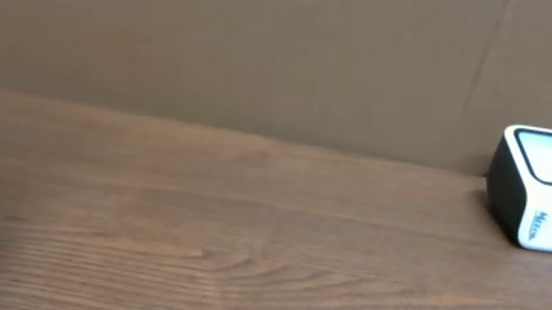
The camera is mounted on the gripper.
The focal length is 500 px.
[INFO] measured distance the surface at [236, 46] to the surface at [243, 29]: 2.2 cm.
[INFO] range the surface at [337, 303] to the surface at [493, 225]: 24.2 cm.
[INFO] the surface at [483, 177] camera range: 62.6 cm.
